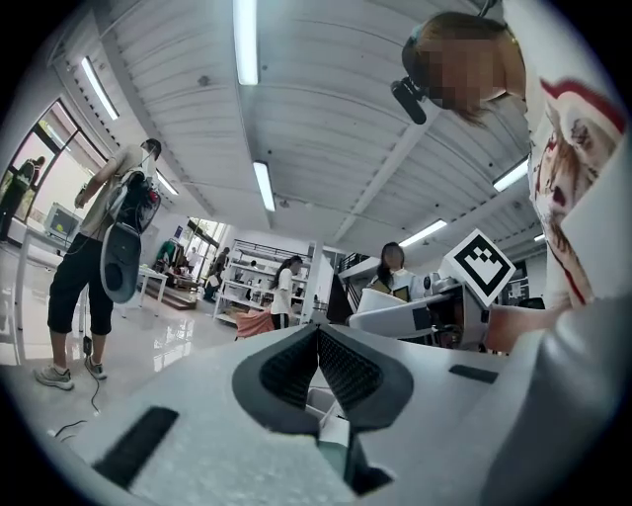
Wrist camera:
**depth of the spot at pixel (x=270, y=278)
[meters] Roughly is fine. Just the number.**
3.5

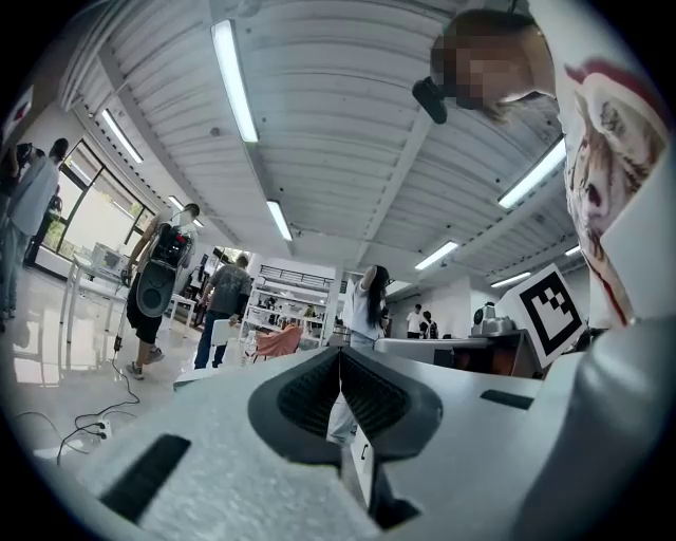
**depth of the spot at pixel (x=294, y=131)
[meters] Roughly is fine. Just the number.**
1.5

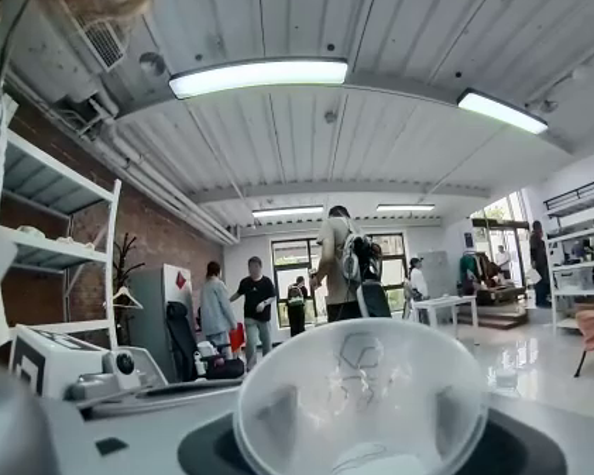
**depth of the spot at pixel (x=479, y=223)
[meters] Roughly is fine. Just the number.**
4.4

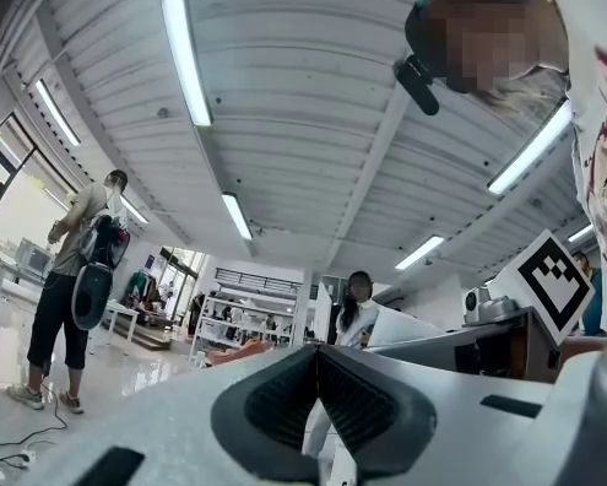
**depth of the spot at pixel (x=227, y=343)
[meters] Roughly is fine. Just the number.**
3.3

